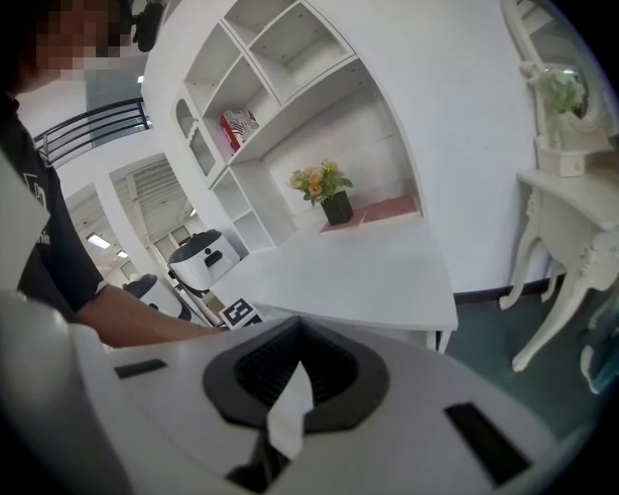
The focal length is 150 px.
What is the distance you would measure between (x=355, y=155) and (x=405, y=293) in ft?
1.983

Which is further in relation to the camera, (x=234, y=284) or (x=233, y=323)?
(x=234, y=284)

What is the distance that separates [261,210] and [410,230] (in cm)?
69.5

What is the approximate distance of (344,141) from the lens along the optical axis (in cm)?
58.7

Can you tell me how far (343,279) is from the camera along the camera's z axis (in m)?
0.375

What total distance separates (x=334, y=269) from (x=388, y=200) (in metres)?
0.441

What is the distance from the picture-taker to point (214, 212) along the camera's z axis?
141.0 centimetres

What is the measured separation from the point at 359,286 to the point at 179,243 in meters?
7.418

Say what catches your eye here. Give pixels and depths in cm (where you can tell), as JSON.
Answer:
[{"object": "potted plant", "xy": [336, 204], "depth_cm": 59.2}, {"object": "wall shelves", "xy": [261, 69]}]

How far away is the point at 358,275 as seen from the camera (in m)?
0.361

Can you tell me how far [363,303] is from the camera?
0.938 feet

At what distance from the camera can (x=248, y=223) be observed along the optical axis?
1.006 m

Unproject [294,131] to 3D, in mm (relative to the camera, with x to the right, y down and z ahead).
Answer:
(-70, -580, 650)

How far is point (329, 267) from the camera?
44.9cm

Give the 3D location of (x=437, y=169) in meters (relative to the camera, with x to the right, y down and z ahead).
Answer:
(0.410, -0.247, 0.376)

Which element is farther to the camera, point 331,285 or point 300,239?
point 300,239

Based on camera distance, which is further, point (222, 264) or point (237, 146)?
point (222, 264)

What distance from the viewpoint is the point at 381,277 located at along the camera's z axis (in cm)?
31.8
